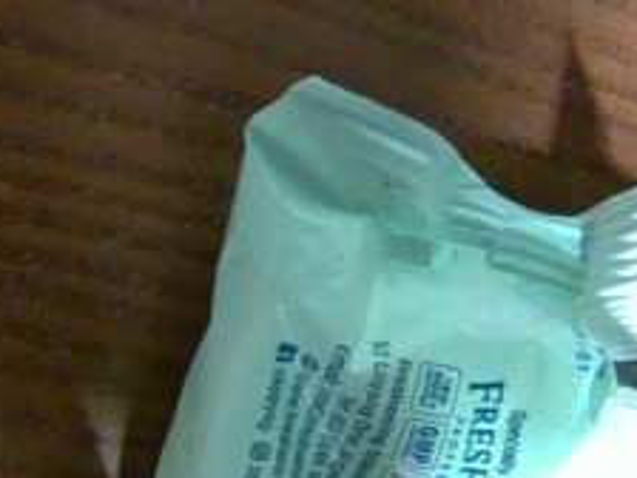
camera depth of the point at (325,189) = 8.6 centimetres.
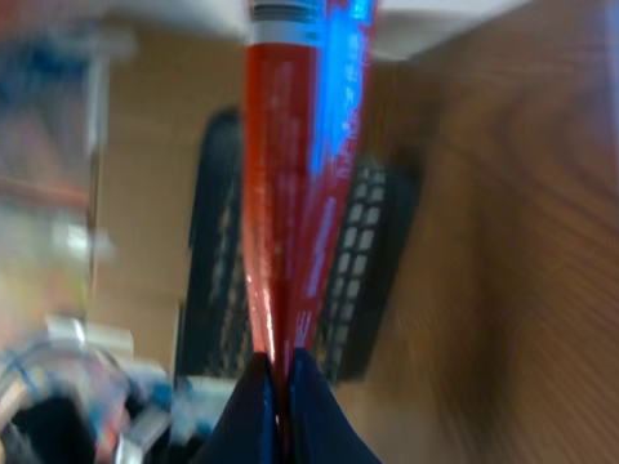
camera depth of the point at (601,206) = 23.9 centimetres.
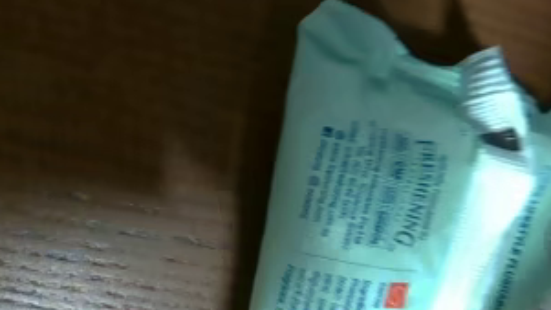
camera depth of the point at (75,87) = 11.2 centimetres.
